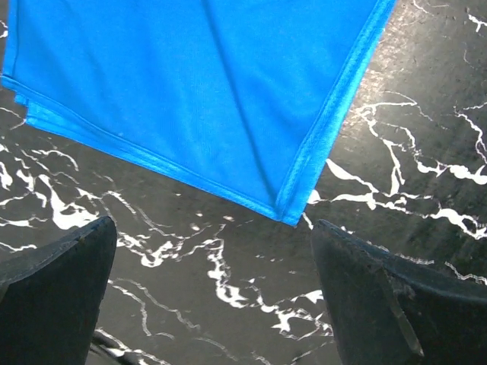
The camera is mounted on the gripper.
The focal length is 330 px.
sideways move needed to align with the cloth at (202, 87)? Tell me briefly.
Roughly 0.9 cm left.
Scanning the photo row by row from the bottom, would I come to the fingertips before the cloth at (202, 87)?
Yes.
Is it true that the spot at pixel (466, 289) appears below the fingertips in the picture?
Yes.
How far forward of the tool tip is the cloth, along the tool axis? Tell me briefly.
12.6 cm.
